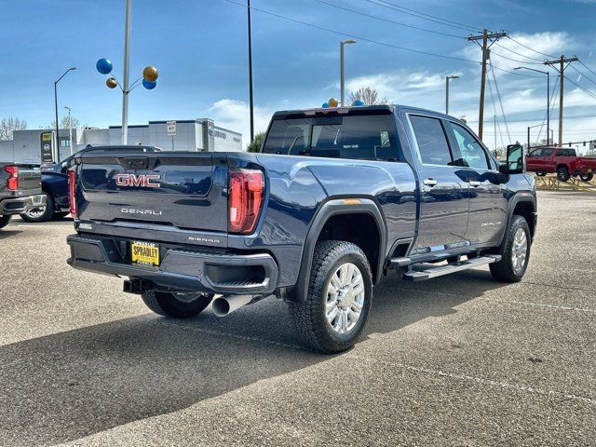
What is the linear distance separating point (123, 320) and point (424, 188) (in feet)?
10.1

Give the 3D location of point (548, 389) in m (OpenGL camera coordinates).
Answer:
(1.64, -1.09, -3.95)

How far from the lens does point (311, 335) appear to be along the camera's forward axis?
14.5ft

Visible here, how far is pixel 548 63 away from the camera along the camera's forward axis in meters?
59.6

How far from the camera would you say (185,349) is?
4758mm

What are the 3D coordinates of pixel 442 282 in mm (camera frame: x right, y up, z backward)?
(1863, -761, -7730)

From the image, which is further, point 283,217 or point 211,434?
point 283,217

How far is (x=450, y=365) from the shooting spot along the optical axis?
4379mm

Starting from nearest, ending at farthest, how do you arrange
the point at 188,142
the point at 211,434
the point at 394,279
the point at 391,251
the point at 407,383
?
the point at 211,434, the point at 407,383, the point at 391,251, the point at 394,279, the point at 188,142

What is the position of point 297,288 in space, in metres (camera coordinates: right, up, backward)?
(0.00, -0.46, -4.27)

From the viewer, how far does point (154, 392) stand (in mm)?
3852

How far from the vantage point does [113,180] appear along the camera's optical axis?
4.56 m

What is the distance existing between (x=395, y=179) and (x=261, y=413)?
248 centimetres

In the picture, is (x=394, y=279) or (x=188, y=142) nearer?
(x=394, y=279)

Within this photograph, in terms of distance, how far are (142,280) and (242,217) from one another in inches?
46.8

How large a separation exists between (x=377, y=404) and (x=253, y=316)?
2.41 meters

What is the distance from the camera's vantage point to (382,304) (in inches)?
252

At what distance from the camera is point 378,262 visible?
509 centimetres

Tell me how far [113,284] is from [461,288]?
4257 mm

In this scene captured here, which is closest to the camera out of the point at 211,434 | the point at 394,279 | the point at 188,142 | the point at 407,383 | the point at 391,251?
the point at 211,434

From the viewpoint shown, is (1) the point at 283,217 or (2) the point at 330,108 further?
(2) the point at 330,108

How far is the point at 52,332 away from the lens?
207 inches

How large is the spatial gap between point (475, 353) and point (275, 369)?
1593mm
